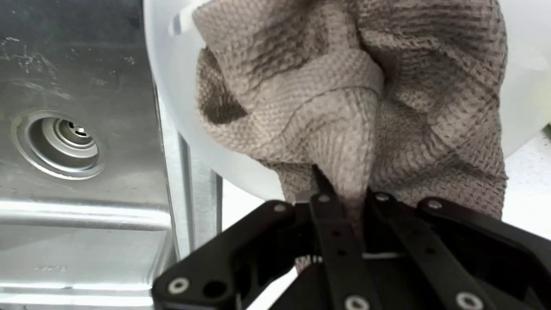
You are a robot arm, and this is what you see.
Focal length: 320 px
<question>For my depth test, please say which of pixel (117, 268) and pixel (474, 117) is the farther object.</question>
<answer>Looks like pixel (117, 268).</answer>
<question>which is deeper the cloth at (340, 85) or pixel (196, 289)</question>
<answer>Farther: the cloth at (340, 85)</answer>
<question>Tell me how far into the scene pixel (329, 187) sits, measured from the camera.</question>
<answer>It's roughly 140 mm from the lens.</answer>
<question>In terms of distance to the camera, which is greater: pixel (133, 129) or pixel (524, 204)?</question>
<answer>Pixel (133, 129) is further.</answer>
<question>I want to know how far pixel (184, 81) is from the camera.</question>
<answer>About 172 mm from the camera.</answer>
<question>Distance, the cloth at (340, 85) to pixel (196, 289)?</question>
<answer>The distance is about 91 mm.</answer>
